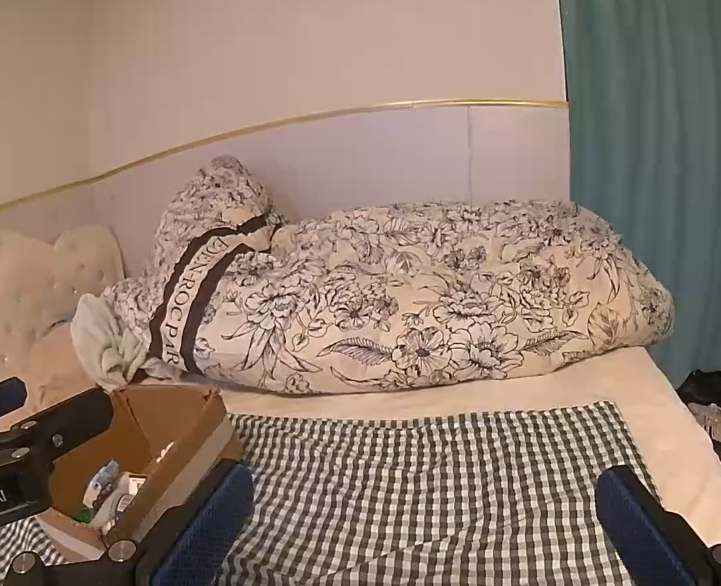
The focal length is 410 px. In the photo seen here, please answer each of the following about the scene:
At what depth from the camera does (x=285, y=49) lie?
1326mm

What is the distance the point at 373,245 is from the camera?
3.055ft

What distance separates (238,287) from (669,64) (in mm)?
1540

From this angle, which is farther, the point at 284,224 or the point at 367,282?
the point at 284,224

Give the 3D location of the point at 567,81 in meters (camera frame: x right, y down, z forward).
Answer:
(0.647, -0.735, 1.121)

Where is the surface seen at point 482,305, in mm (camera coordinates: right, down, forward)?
(225, 22, 745)

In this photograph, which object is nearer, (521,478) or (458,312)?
(521,478)

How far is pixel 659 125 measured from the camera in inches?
42.80

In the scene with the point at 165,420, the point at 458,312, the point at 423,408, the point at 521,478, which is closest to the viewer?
the point at 521,478

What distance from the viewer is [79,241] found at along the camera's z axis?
156.4cm

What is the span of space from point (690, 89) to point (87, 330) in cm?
202.8

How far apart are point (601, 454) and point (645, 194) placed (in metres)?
1.15

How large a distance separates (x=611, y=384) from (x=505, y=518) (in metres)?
0.36

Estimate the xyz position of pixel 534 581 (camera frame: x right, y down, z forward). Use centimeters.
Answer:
(17.3, 29.8, 32.3)

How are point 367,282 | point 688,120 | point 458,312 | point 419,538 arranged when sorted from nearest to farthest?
point 419,538 → point 458,312 → point 367,282 → point 688,120

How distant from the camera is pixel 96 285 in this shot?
162.0 centimetres

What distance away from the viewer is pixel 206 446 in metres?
0.48

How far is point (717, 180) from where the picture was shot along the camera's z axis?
3.512 feet

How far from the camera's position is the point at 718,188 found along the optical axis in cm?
107.8

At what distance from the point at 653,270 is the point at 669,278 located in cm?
8.9

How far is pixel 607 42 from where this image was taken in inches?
40.81

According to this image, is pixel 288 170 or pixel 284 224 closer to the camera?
pixel 284 224

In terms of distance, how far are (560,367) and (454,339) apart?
0.22 m
